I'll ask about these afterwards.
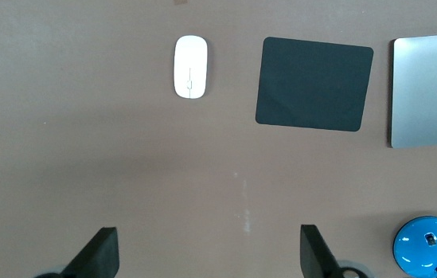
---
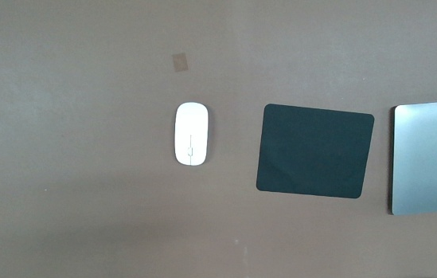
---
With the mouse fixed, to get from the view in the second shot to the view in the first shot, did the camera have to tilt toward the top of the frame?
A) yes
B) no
B)
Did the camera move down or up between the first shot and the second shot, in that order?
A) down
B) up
B)
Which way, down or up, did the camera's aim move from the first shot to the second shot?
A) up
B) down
A)
